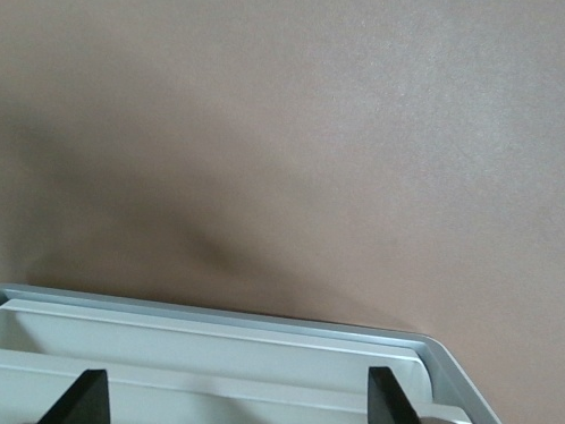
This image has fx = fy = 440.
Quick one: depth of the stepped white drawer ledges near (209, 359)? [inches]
10.1
